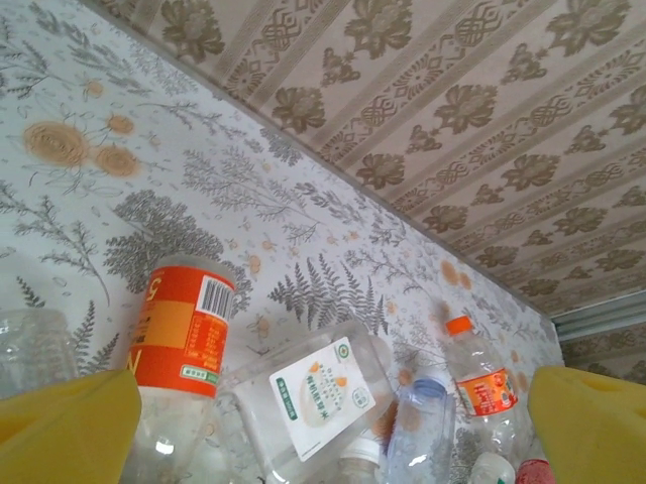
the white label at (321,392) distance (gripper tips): 8.4 inches
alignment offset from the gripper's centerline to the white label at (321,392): left by 0.2 inches, then down by 6.1 inches
